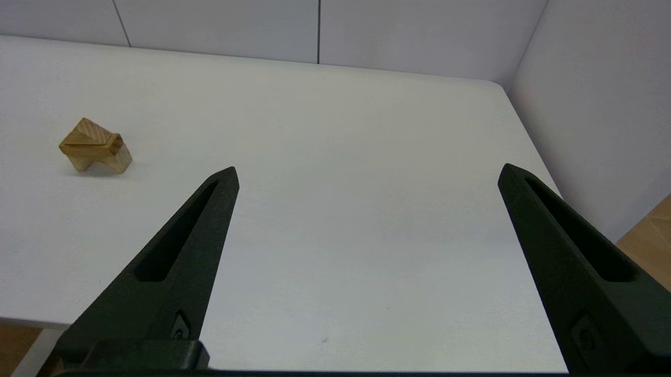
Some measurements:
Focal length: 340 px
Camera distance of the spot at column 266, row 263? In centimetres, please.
32.4
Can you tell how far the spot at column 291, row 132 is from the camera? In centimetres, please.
47.3
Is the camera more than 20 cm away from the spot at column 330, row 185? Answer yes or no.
Yes.
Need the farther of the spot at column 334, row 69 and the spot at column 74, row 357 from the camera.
spot at column 334, row 69
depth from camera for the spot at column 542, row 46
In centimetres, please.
53.0
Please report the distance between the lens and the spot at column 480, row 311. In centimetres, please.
30.3
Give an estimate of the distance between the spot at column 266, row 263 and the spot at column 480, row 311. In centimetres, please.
20.2
